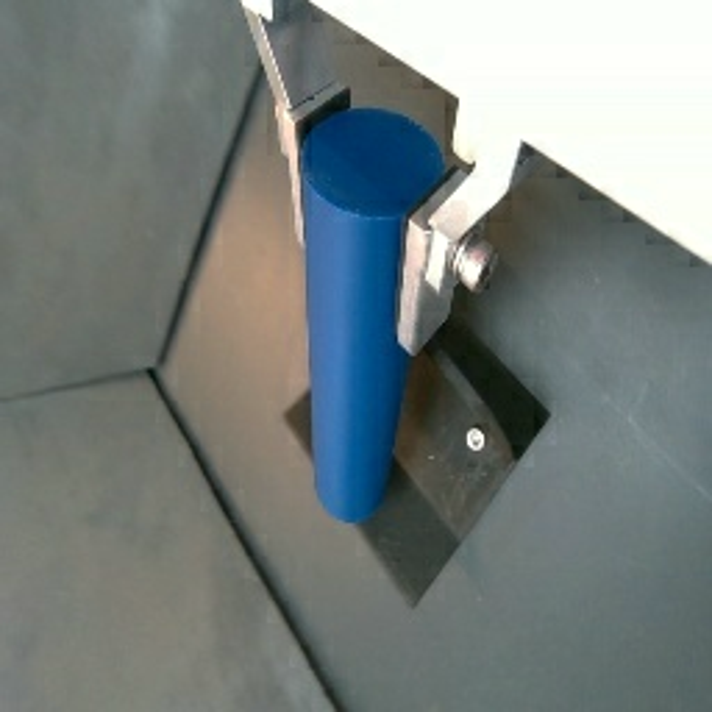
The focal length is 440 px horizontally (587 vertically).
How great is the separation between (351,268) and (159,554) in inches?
12.54

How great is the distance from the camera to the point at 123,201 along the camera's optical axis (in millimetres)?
353

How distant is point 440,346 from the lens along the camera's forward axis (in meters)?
0.206

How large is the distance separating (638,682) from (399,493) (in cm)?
13.8

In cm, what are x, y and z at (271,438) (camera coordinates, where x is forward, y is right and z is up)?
(34.6, -6.1, -4.9)

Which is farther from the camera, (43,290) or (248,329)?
(43,290)

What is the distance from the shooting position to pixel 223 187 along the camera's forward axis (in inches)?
14.03

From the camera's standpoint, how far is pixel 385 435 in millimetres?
188

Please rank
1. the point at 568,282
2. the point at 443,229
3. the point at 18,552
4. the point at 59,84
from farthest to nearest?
1. the point at 18,552
2. the point at 59,84
3. the point at 568,282
4. the point at 443,229

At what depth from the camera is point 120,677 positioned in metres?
0.329

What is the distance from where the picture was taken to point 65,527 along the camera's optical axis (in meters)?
0.374

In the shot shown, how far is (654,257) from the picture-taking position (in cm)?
20.0

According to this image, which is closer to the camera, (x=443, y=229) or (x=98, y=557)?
(x=443, y=229)

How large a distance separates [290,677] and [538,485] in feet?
0.704

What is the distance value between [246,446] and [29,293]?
0.724ft

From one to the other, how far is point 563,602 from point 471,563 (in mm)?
51

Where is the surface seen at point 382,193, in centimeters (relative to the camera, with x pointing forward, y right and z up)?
(11.9, 0.9, 3.3)

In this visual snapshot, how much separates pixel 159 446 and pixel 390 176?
0.347 m

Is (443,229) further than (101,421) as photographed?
No

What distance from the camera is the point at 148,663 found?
33.2 centimetres

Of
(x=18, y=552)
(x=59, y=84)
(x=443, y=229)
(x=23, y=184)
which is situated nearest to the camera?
(x=443, y=229)

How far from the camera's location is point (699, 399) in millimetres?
195

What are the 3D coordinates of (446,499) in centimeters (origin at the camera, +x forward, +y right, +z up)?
(25.9, 5.9, -6.4)
